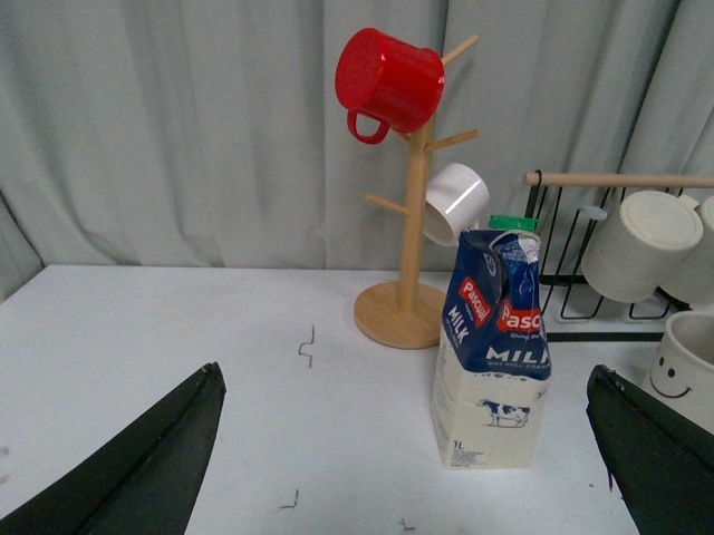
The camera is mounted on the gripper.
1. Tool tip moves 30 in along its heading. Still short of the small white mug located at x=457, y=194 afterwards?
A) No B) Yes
A
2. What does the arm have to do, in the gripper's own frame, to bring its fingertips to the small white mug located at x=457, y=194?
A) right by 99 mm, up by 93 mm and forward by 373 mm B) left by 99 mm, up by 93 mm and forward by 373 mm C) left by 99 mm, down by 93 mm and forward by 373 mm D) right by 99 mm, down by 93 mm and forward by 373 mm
D
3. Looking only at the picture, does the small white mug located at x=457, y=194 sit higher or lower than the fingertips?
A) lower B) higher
B
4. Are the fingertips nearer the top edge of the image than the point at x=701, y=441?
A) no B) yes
B
